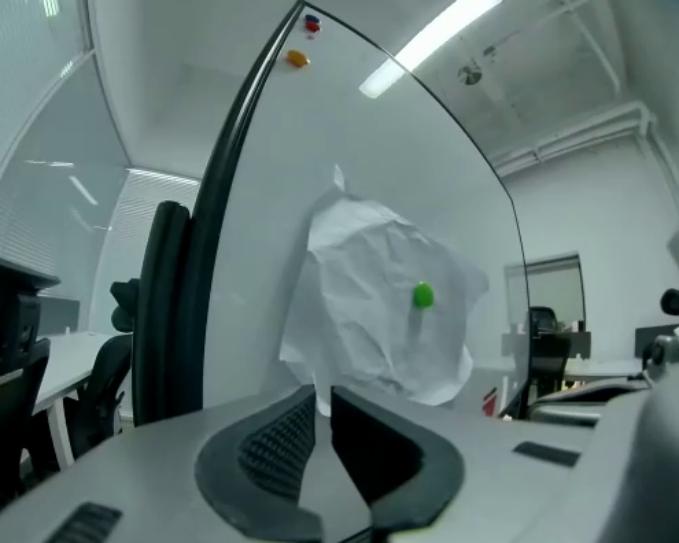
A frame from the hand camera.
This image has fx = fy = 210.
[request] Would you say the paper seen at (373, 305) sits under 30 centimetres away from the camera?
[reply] yep
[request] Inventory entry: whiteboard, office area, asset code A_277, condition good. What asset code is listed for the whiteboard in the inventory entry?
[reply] The asset code listed is A_277.
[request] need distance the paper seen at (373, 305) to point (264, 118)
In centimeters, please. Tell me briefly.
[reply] About 20 centimetres, straight-line.
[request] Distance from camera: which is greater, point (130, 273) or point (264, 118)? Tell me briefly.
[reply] My answer is point (130, 273).
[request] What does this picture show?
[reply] A wide-angle view of an office with dark gripper jaws in front of a whiteboard, where a crumpled white sheet is held up by a green magnet.
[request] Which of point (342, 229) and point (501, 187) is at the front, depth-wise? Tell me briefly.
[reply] I'd say point (342, 229).
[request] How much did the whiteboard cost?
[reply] The photo can't tell us what the whiteboard cost.
